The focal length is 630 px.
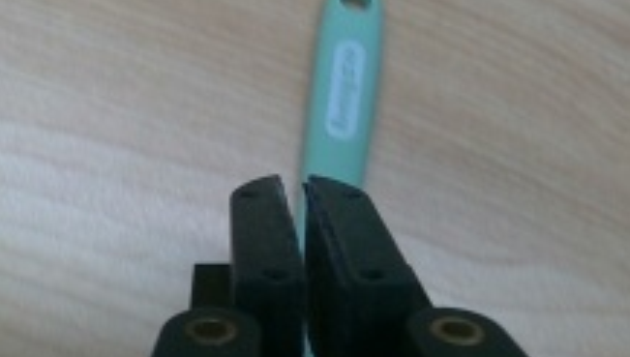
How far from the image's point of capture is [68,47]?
14.5 centimetres

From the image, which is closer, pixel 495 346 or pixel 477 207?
pixel 495 346

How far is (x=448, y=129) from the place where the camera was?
15.5cm

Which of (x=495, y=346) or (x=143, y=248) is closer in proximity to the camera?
(x=495, y=346)

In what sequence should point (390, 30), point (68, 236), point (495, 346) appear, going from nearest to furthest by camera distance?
point (495, 346) < point (68, 236) < point (390, 30)

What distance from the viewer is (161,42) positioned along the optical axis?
0.490 ft

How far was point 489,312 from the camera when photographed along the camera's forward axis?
145 millimetres

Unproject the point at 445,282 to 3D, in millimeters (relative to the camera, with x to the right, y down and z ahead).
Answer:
(29, 23, 145)

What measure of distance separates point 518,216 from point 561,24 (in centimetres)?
5.2

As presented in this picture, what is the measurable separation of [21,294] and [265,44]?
8.0 centimetres

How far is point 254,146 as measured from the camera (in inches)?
5.75

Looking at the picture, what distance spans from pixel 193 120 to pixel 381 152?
45 millimetres

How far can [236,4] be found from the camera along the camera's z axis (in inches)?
6.11

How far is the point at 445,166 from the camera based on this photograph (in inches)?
5.99

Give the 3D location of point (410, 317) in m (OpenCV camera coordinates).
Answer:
(0.011, 0.016, 0.075)

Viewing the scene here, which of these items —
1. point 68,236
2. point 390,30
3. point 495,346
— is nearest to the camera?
point 495,346

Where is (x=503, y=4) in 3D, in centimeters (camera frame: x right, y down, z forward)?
(4.7, -4.4, 16.6)

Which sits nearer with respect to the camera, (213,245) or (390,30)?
(213,245)

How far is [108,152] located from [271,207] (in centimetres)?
6.3

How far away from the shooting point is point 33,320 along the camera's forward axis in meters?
0.13

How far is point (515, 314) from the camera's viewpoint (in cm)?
14.6

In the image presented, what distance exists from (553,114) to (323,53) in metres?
0.06

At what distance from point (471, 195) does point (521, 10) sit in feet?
0.17
